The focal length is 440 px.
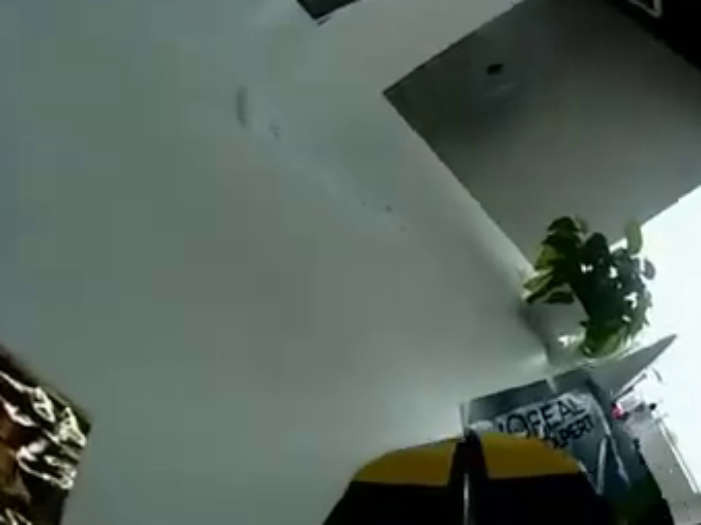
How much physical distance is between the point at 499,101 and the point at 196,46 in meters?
3.125

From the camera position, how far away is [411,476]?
9.2 centimetres

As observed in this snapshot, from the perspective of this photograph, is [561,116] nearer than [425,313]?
No

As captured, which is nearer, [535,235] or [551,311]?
[551,311]

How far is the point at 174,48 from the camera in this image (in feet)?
1.009

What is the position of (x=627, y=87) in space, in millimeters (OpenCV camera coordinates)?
(1908, -1253, 2438)

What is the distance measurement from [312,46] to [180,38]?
431 millimetres

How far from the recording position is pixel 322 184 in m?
0.419

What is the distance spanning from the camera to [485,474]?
0.292 feet

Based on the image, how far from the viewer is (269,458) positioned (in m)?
0.185

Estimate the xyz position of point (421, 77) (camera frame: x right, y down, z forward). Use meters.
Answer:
(0.573, -1.627, 3.550)

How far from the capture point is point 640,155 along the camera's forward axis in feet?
7.446

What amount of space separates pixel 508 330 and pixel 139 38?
69.1 cm

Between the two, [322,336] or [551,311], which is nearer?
[322,336]

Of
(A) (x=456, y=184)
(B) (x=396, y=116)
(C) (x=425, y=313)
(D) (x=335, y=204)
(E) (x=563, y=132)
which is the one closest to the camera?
(D) (x=335, y=204)

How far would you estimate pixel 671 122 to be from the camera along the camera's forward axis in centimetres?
218.5

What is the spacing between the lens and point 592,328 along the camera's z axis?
2.925 feet

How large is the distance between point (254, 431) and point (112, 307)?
3.27 inches

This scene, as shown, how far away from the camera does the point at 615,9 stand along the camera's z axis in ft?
8.770

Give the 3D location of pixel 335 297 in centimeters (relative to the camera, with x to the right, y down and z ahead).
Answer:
(-1.2, 2.6, 32.2)

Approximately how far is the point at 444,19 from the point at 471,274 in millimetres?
2442

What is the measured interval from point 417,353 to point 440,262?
0.253 m

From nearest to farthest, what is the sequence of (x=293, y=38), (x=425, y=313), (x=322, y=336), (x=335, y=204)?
(x=322, y=336) → (x=335, y=204) → (x=425, y=313) → (x=293, y=38)
